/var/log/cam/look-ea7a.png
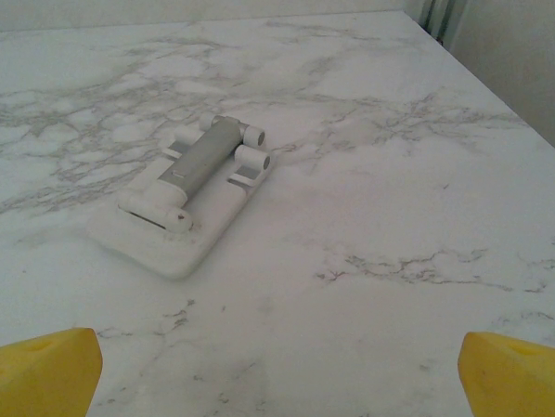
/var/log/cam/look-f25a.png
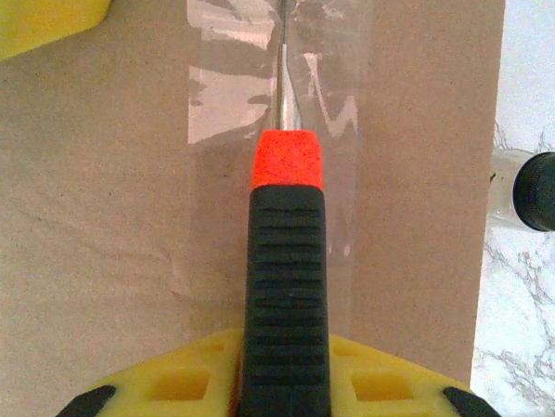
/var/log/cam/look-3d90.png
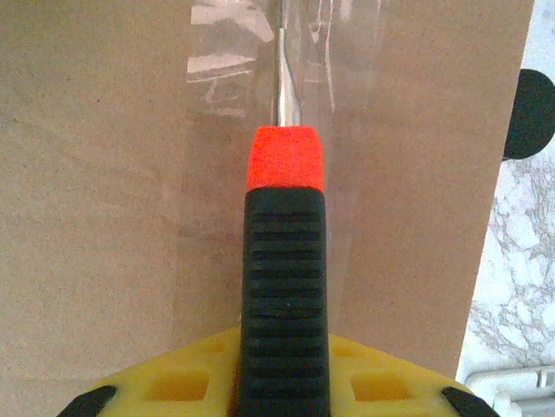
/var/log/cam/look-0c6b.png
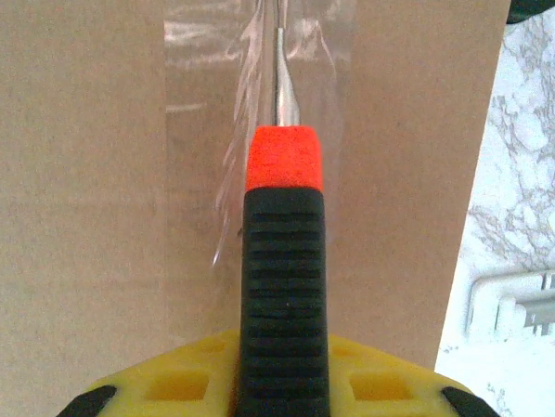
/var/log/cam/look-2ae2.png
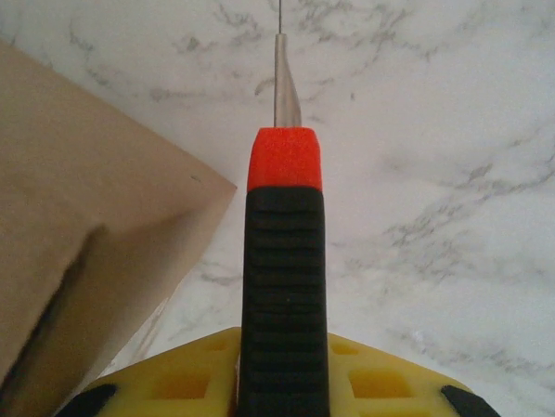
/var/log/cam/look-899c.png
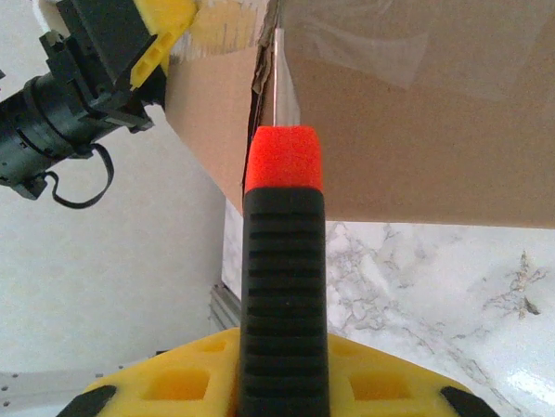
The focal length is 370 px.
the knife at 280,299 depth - 0.06 meters
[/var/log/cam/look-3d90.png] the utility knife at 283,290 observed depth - 0.06 meters
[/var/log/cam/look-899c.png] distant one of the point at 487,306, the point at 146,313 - the point at 146,313
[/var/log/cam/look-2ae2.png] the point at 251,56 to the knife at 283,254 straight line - 0.17 meters
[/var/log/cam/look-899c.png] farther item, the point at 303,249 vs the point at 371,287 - the point at 371,287
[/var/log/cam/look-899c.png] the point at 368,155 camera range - 0.11 meters
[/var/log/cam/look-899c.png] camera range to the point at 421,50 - 0.11 meters
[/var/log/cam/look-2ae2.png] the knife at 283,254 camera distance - 0.06 meters
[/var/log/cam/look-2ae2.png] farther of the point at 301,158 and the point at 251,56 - the point at 251,56
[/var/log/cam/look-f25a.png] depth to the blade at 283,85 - 0.09 meters
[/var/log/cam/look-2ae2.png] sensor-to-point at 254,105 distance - 0.20 meters
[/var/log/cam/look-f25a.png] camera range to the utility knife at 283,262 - 0.06 meters
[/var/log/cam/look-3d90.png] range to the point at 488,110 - 0.10 meters
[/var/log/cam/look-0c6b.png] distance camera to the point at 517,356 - 0.36 meters
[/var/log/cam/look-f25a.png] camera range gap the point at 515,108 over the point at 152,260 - 0.21 meters
